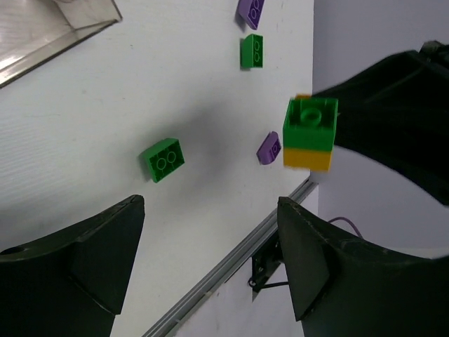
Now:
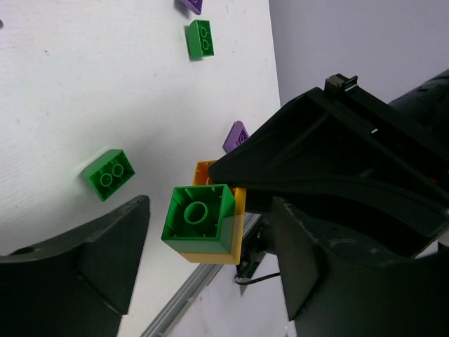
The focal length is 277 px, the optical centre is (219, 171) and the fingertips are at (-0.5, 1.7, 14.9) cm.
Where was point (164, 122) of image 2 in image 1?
[212, 122]
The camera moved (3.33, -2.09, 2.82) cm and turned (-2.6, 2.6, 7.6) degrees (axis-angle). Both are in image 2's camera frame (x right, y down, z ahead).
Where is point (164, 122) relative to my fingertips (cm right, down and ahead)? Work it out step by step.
In image 1: (212, 122)
Lens distortion: small
Without the rotation = (212, 122) rotated by (2.6, -2.6, -7.6) degrees = (192, 111)
Parallax in x = 192 - 164 = 28 px
Pixels from centre = 192 - 219 = -27 px
Depth = (focal length · move right - pixels from centre · move ahead) / parallax = (277 · 3.33 - (-27) · 2.82) / 28 = (922.41 - (-76.14)) / 28 = 998.55 / 28 = 35.7 cm
Right of the camera = (x - centre x) · depth / focal length = (164 - 219) · 35.7 / 277 = -7.1 cm
Down from the camera = (y - centre y) · depth / focal length = (122 - 171) · 35.7 / 277 = -6.3 cm
Offset = (right, down, depth) - fingertips = (-7.1, -6.3, 35.7) - (-0.5, 1.7, 14.9) = (-6.6, -8.0, 20.8) cm
Is that point where the fingertips would close? no
